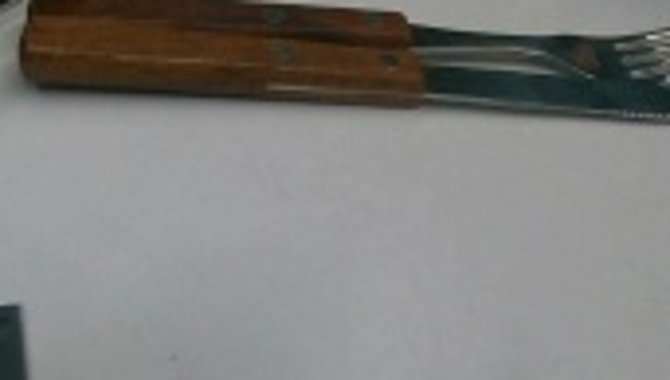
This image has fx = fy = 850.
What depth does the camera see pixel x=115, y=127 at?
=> 205 mm
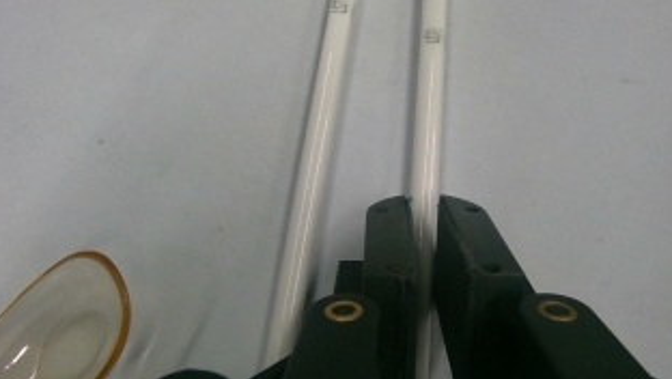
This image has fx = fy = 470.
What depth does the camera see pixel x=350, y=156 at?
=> 126 mm
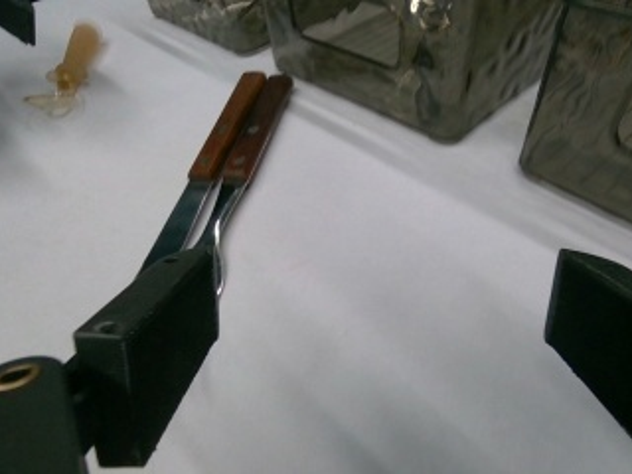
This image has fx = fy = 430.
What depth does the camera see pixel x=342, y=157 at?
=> 223 mm
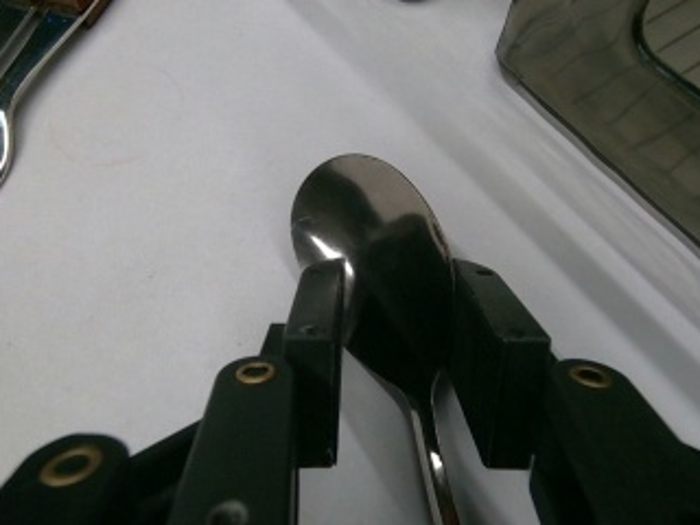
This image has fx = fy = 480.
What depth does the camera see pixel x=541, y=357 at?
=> 67 mm
